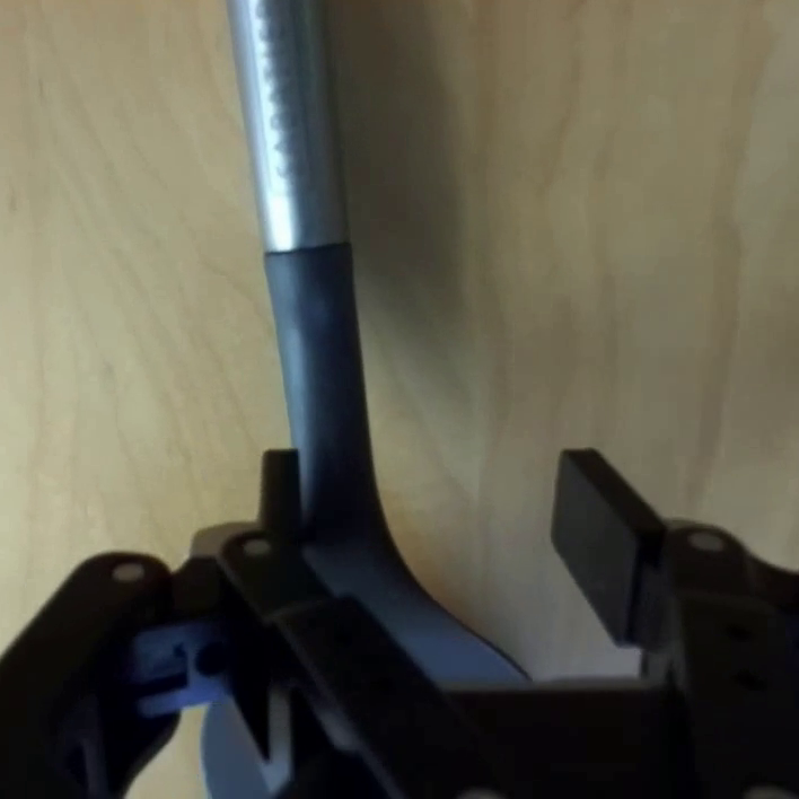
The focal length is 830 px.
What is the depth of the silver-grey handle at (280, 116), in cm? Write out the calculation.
Actual size ≈ 1.7 cm
Opposite edges: (244, 121), (332, 109)
Size in pixels = √((332 − 244)² + (121 − 109)²) = 89 px
Distance from the camera = focal length × actual size ÷ size in pixels = 830 × 1.7 ÷ 89 = 15.9 cm
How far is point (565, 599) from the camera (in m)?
0.201
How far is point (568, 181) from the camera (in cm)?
17.6
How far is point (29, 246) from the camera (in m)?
0.189
